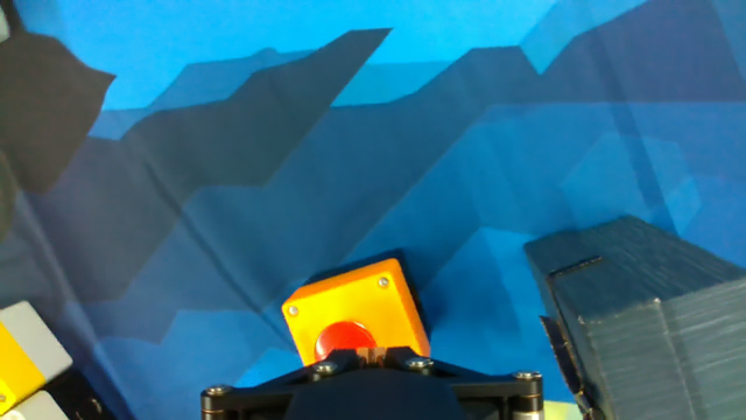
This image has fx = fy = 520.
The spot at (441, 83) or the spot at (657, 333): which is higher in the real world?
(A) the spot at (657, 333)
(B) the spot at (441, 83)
A
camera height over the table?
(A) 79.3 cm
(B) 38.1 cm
B
